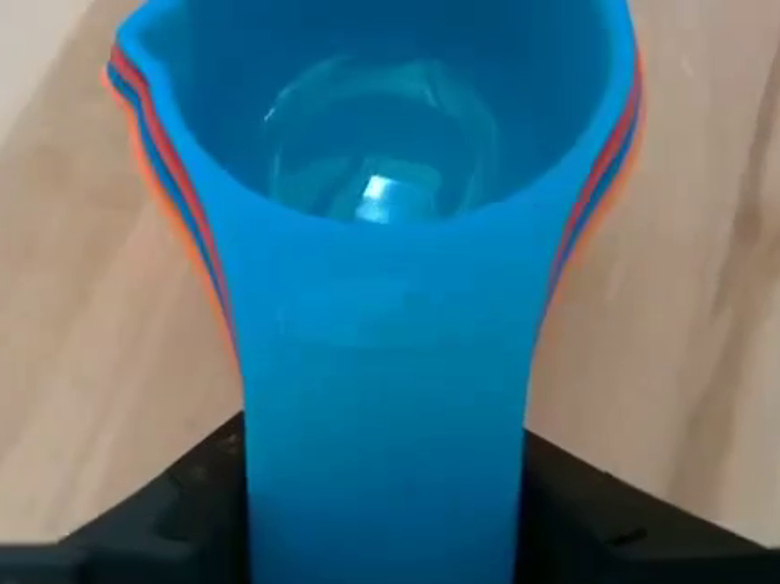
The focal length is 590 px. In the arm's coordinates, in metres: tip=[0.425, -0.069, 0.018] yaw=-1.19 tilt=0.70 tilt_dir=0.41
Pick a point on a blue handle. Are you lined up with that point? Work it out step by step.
Blue handle: pixel (382, 489)
Going straight down, the gripper lands at: (359, 433)
Offset right in the picture ≈ 0.001 m
Offset up in the picture ≈ -0.013 m
Picture right, in the arm's axes = (cos(yaw), sin(yaw)) = (cos(-1.19), sin(-1.19)) = (0.372, -0.928)
Picture up, in the arm's axes = (-sin(yaw), cos(yaw)) = (0.928, 0.372)
Move = offset right * picture right + offset up * picture up = 0.001 * (0.372, -0.928) + (-0.013) * (0.928, 0.372) = (-0.012, -0.006) m
Target = tip + move = (0.425, -0.069) + (-0.012, -0.006) = (0.413, -0.075) m
Length of the move = sqrt((-0.012)^2 + (-0.006)^2) = 0.013 m
Lined up (within 0.02 m)? 0.013 < 0.02, so yes
